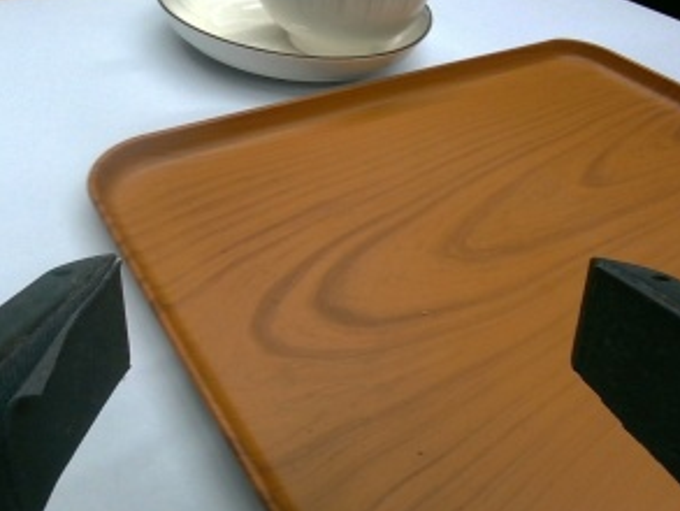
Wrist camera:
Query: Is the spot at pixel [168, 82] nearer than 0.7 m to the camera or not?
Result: Yes
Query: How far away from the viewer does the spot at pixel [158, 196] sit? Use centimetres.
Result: 21.6 cm, roughly.
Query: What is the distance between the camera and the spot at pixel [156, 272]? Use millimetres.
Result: 187 mm or so.
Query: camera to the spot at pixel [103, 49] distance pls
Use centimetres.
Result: It's 30.7 cm away.
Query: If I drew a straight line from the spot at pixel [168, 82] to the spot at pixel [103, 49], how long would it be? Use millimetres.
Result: I get 58 mm.
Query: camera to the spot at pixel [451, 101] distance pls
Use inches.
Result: It's about 12.6 in away.
